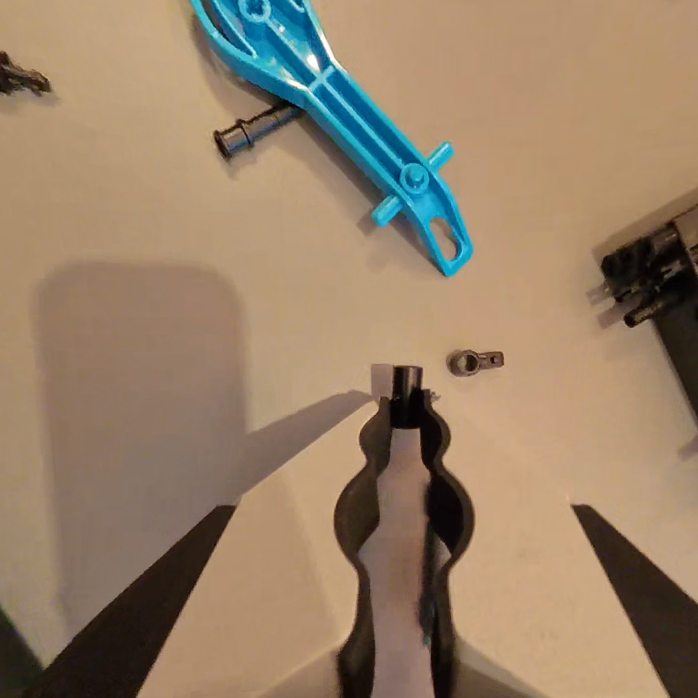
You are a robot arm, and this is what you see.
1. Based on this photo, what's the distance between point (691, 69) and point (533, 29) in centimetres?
5.5
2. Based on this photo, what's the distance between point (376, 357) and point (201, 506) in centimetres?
6.4
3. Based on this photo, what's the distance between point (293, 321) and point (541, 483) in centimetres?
8.7
